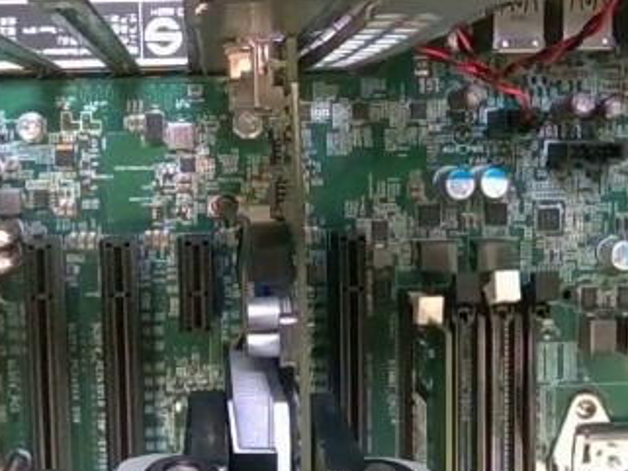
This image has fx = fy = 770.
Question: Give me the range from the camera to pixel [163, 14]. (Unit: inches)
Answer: 4.7 inches from the camera.

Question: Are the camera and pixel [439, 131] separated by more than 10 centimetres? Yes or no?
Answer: yes

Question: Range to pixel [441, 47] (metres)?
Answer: Its depth is about 0.201 metres.

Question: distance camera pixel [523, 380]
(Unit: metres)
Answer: About 0.225 metres.

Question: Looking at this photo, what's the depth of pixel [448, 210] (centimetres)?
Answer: Maybe 21.8 centimetres.

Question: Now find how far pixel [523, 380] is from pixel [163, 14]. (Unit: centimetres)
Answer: roughly 15.3 centimetres

